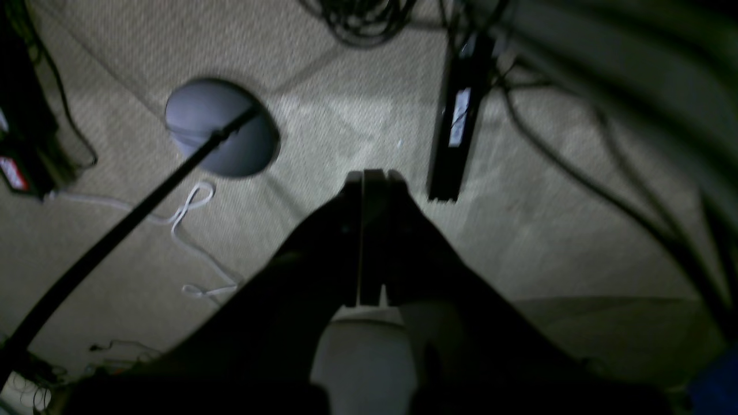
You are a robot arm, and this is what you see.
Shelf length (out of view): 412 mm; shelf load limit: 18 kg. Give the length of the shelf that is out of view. The shelf is 412 mm long.
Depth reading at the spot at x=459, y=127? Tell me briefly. The spot at x=459, y=127 sits about 0.645 metres away.
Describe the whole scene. A dark gripper reaches in from the bottom of the photo over a greyish-beige, fabric-like surface. Several black cables and a thin pale cord are scattered around, along with a rounded dark grey object on the left and a long, narrow black object with a pale label. The edges of the scene are dim and partly blurred.
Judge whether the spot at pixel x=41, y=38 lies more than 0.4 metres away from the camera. yes
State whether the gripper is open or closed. Closed, or very nearly so.
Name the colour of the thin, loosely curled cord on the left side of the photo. The thin curled cord is white.
